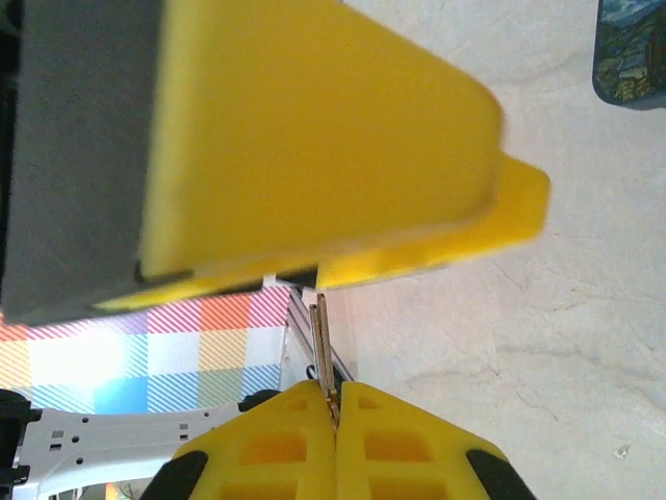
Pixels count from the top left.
Input: Please verify whether the lens is less than 5.2 cm from pixel (259, 441). (yes/no)
Output: No.
Input: need distance pixel (242, 372) to pixel (259, 441)
Output: 77.7 cm.
Input: How far away does pixel (475, 374) sit from the point where this was shot?
Output: 31.9 cm.
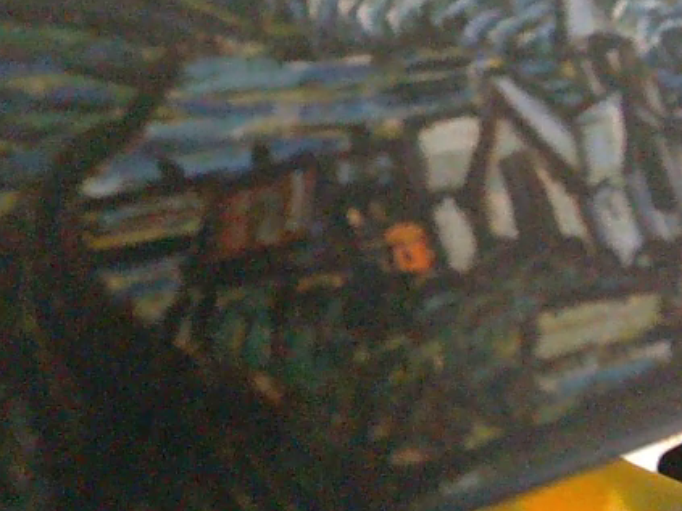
Input: Please verify whether the lens is less than 10 cm from the tin at (349, 137). (yes/no)
Output: Yes.
Input: need distance pixel (557, 15) to the tin at (349, 137)
Output: 2.7 cm.
Input: How far away does pixel (321, 124) sit from the point where this was shot?
Output: 6.0 cm.
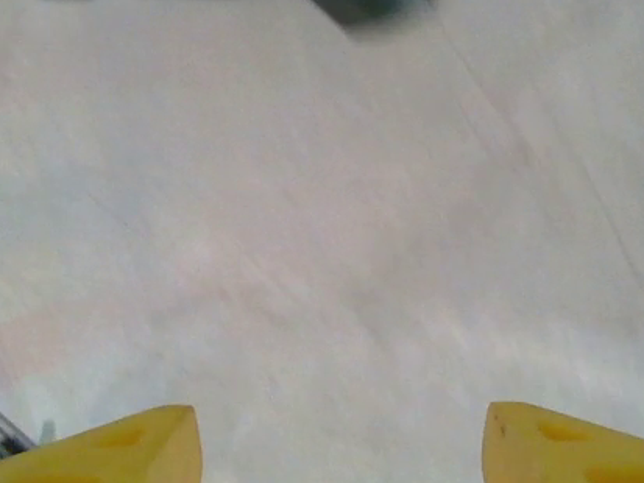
Input: Please verify whether the lens is less than 45 cm from pixel (378, 307). (yes/no)
Output: Yes.
Input: need distance pixel (636, 153) to pixel (378, 307)
Output: 10.3 cm.
Input: How far away does pixel (415, 38) sit from the point where this was shot?
Output: 18.3 cm.
